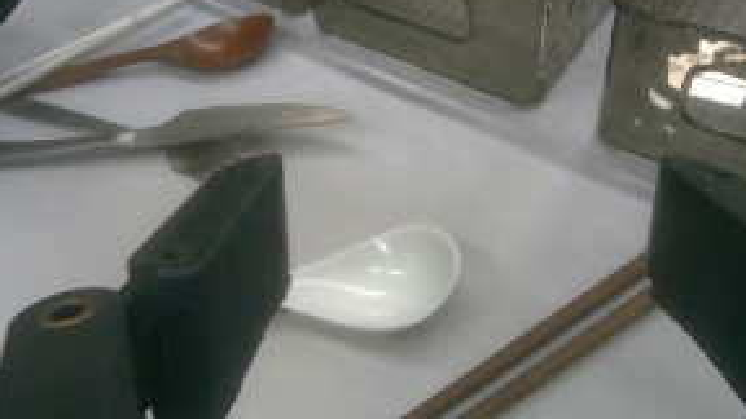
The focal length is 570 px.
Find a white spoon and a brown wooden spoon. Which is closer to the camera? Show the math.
White spoon: at (376, 285), depth ≈ 23.2 cm
Brown wooden spoon: at (221, 47), depth ≈ 32.4 cm
Compare the depths: 23.2 < 32.4
Closer to the camera: white spoon
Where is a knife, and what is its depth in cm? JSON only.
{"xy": [198, 125], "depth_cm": 28.8}
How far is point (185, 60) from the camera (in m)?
0.330
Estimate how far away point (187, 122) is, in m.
0.290
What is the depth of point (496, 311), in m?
0.218
